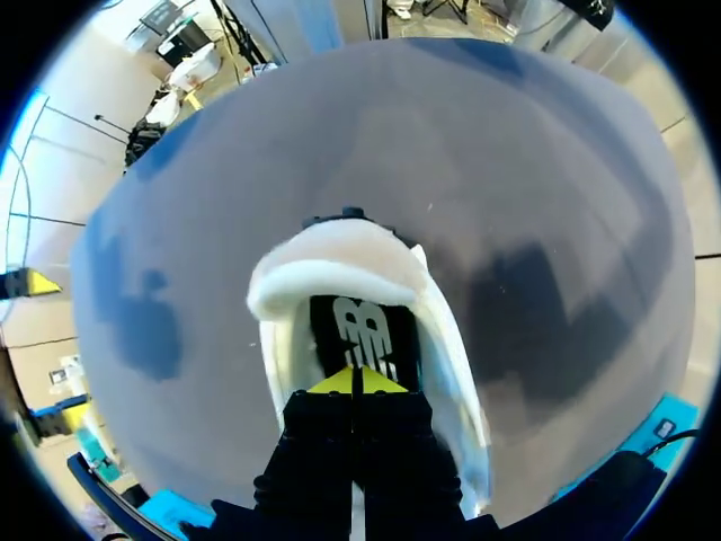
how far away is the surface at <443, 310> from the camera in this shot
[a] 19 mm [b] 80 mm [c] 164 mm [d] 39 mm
[b] 80 mm
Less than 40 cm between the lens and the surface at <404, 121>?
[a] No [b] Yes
[b] Yes
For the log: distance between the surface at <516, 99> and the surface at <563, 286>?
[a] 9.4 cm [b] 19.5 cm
[b] 19.5 cm
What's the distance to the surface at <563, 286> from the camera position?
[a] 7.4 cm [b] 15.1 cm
[b] 15.1 cm
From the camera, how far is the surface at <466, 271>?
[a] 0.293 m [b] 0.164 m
[b] 0.164 m
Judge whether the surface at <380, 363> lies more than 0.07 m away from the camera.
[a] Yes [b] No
[a] Yes
